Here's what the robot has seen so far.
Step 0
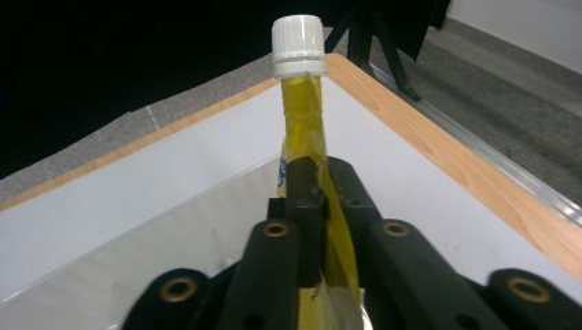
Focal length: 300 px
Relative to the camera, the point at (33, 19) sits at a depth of 83 cm.
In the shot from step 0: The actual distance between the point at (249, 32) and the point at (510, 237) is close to 118 cm.
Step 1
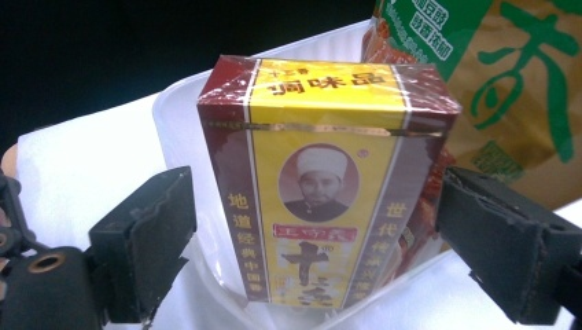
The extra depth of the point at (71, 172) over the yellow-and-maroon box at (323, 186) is 19 cm.
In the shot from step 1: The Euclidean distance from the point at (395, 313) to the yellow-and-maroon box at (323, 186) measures 13 cm.
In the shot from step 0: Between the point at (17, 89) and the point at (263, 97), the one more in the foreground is the point at (263, 97).
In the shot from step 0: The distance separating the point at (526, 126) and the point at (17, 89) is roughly 179 cm.
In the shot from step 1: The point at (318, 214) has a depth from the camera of 8 cm.
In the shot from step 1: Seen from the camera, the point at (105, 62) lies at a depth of 96 cm.
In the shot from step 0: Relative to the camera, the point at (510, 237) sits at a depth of 26 cm.
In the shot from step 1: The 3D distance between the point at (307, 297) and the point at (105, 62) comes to 109 cm.
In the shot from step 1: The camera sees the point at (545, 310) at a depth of 6 cm.
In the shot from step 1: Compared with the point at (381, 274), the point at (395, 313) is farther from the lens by 6 cm.
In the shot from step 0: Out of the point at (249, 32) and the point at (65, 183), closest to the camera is the point at (65, 183).
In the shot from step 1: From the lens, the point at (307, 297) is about 14 cm away.
